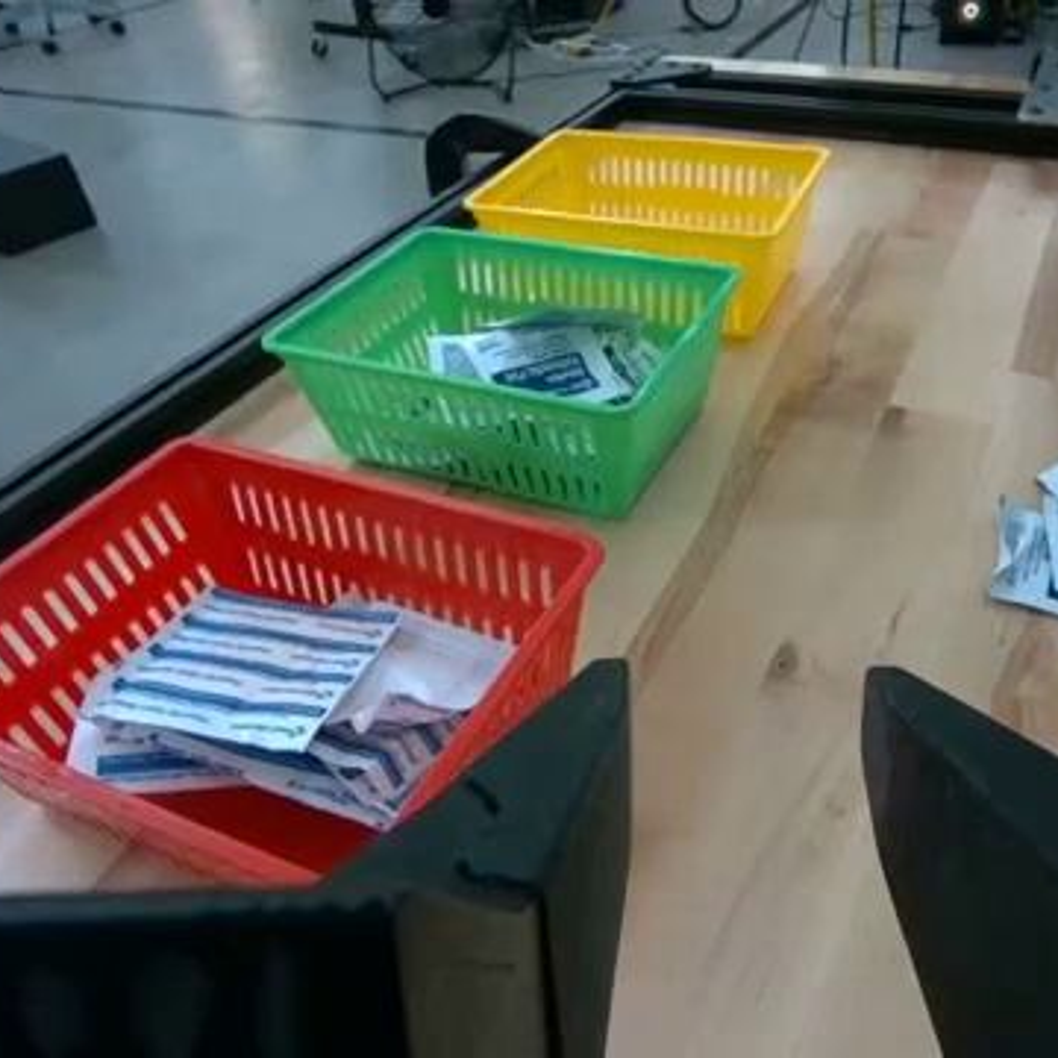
What would you say the width of the green basket at (565,454) is? I need it in meters. No need to be exact. Maybe 0.16 metres.
Find the distance between the green basket at (565,454) and the camera. I need it in meters. No need to be exact. Approximately 0.33 metres.
depth of the red basket at (239,518)
I need it in meters. No need to be exact. Its depth is about 0.30 metres.
